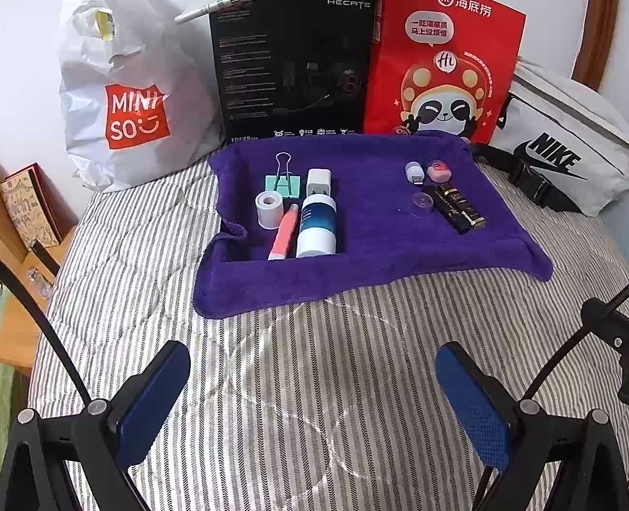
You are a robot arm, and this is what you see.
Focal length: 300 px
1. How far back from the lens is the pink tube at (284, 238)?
11.5 inches
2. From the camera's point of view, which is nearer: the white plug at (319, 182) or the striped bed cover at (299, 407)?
The striped bed cover
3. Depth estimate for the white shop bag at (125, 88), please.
9.8 inches
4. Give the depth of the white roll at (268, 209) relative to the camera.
11.6 inches
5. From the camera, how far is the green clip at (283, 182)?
13.3 inches
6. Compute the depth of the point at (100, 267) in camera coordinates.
11.3 inches
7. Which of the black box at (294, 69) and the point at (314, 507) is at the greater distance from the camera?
The black box at (294, 69)
